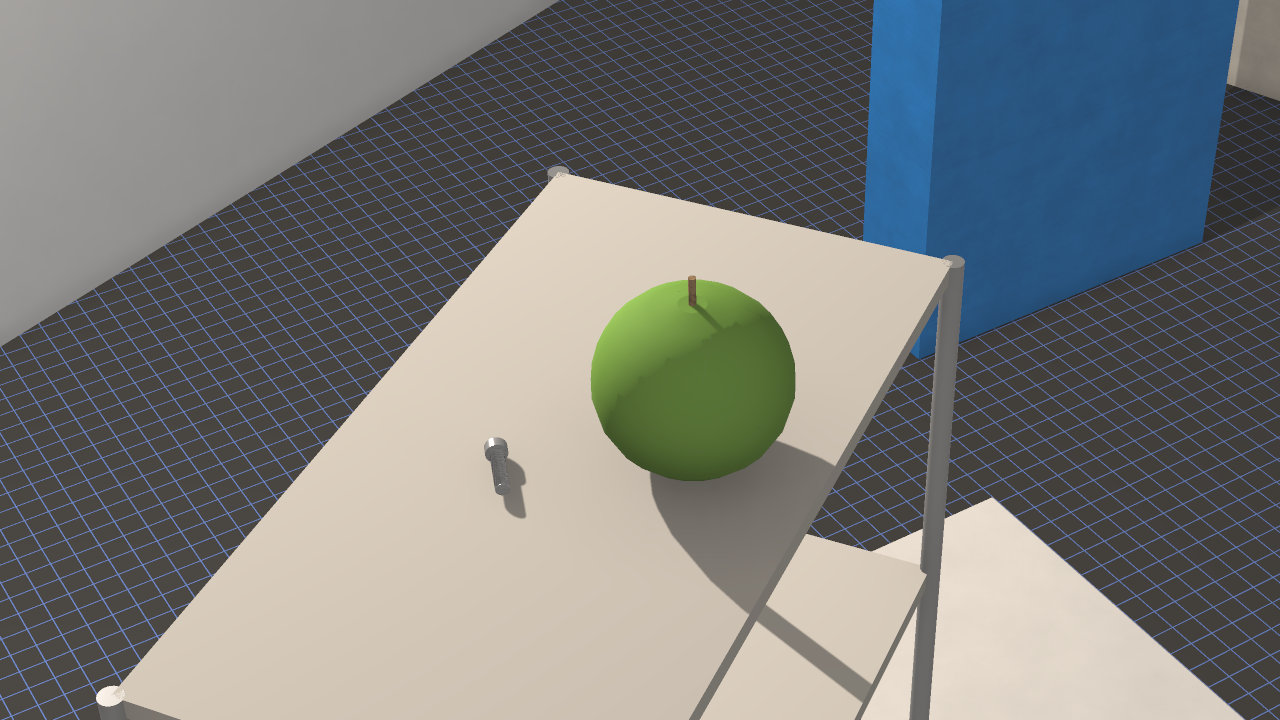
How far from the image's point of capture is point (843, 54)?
3.897 meters

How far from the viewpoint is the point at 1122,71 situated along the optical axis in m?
3.125

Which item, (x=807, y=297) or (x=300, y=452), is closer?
(x=807, y=297)

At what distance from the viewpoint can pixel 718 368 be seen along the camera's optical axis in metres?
0.709

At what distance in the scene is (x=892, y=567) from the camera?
3.073ft

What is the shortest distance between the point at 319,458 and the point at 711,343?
14.3cm

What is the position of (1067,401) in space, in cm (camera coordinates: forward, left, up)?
(314.0, -58.6, -5.7)

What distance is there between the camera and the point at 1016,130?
307.2cm

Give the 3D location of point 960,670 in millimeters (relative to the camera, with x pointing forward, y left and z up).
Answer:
(1537, -215, -208)

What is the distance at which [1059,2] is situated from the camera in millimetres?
2986

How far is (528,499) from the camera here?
29.23 inches

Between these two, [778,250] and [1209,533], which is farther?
[1209,533]

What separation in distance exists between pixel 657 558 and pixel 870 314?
0.148 meters

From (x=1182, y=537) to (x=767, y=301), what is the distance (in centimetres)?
220.2

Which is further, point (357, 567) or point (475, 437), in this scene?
point (475, 437)

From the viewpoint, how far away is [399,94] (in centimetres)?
380.8

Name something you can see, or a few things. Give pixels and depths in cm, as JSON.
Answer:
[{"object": "bolt", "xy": [498, 463], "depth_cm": 74.7}]

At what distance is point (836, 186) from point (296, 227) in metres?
0.839
